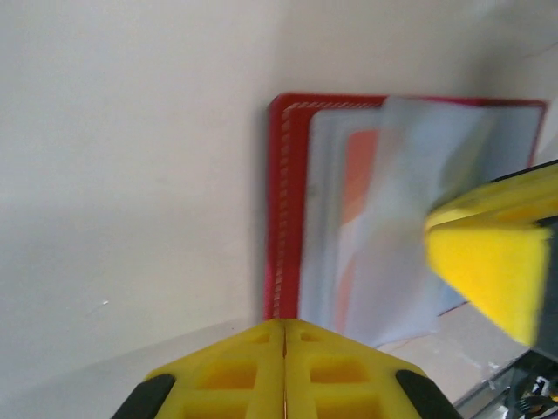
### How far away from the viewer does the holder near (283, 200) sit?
About 9.7 cm.

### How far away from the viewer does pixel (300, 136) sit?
It's 9.3 cm away.

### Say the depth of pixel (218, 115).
Around 8.2 cm.

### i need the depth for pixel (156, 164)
Estimated at 7.7 cm.

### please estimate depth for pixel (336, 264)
Its depth is about 11.6 cm.

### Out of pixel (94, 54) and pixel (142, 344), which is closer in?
It looks like pixel (94, 54) is nearer.

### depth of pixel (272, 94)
Looks like 8.9 cm.

